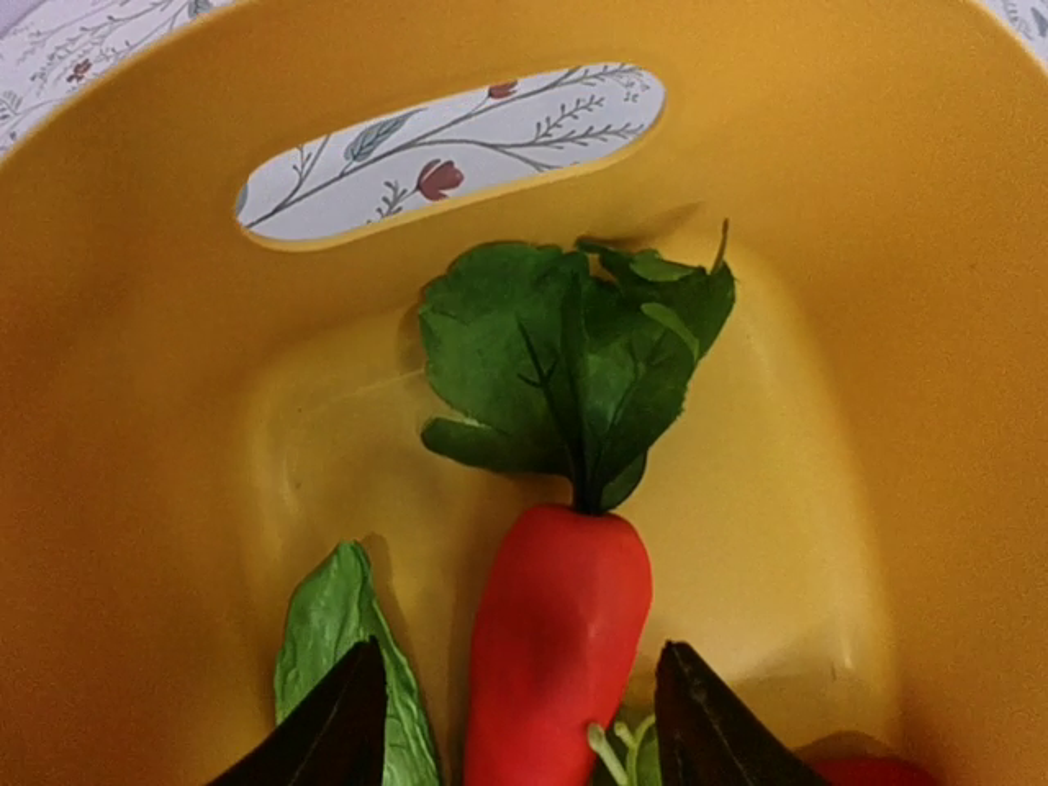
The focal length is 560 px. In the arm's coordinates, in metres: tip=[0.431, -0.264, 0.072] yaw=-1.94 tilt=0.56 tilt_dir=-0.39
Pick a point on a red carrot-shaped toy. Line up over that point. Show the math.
Red carrot-shaped toy: at (557, 606)
Going straight down, the gripper lands at: (520, 629)
Error right in the image ≈ 0.008 m
Error up in the image ≈ 0.006 m
Image right, in the arm's axes = (cos(yaw), sin(yaw)) = (cos(-1.94), sin(-1.94)) = (-0.361, -0.933)
Image up, in the arm's axes = (-sin(yaw), cos(yaw)) = (0.933, -0.361)
Move = error right · image right + error up · image up = 0.008 · (-0.361, -0.933) + 0.006 · (0.933, -0.361) = (0.003, -0.010) m
Goal = tip + move = (0.431, -0.264) + (0.003, -0.010) = (0.434, -0.274) m
Length of the move = √(0.003² + (-0.010)²) = 0.010 m
Lined up to begin with (within 0.02 m)? 0.010 < 0.02, so yes
